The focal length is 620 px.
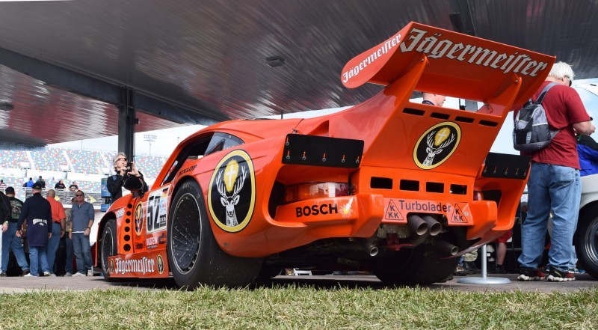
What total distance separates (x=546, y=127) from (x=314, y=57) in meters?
8.28

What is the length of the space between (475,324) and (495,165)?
87.4 inches

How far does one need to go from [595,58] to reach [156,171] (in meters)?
49.4

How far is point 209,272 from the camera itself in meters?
4.09

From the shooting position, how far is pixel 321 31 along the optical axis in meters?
11.6

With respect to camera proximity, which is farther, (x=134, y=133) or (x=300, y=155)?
(x=134, y=133)

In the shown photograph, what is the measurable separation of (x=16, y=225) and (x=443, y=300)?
1120cm

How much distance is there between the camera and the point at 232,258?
4.12 metres

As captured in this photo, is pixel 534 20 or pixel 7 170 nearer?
pixel 534 20

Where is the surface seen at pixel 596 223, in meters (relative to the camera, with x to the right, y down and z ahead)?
(2.68, 0.53, 5.61)

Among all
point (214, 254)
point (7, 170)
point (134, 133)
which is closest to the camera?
point (214, 254)

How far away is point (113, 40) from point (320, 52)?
4092 millimetres

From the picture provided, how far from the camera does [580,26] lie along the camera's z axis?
11.6 meters

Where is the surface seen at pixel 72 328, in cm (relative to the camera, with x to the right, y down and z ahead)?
(-85, 61, 233)

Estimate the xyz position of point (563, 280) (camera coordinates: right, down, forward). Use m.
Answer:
(2.20, 0.96, 5.18)

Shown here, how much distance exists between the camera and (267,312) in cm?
258

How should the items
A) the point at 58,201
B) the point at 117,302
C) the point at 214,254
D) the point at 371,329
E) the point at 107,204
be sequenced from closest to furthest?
1. the point at 371,329
2. the point at 117,302
3. the point at 214,254
4. the point at 107,204
5. the point at 58,201

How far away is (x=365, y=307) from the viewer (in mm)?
2715

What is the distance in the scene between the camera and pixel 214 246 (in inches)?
161

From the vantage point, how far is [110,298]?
3381 mm

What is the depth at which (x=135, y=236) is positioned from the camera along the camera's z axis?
550 centimetres

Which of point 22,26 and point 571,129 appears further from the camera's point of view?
point 22,26

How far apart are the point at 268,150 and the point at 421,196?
993 mm
